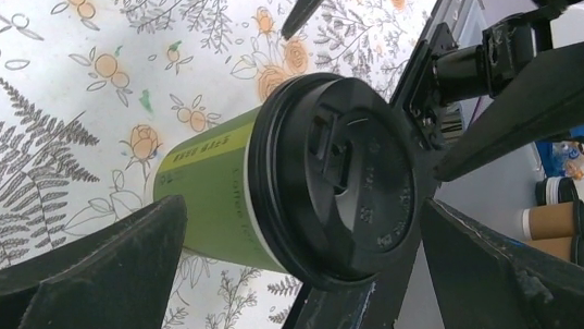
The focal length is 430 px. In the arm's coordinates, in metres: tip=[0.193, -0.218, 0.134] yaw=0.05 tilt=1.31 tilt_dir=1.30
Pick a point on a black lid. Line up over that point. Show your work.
Black lid: at (333, 190)
Where the gripper would land: (302, 206)
Offset right in the picture ~ 0.010 m
Offset up in the picture ~ 0.007 m
Picture right, in the arm's axes = (cos(yaw), sin(yaw)) = (cos(0.05), sin(0.05)) = (0.999, 0.050)
Picture up, in the arm's axes = (-sin(yaw), cos(yaw)) = (-0.050, 0.999)
Move = offset right * picture right + offset up * picture up = 0.010 * (0.999, 0.050) + 0.007 * (-0.050, 0.999) = (0.010, 0.007) m
Goal = tip + move = (0.193, -0.218) + (0.010, 0.007) = (0.203, -0.211) m
Length of the move = sqrt(0.010**2 + 0.007**2) = 0.012 m
Lined up already (within 0.02 m)? 0.012 < 0.02, so yes
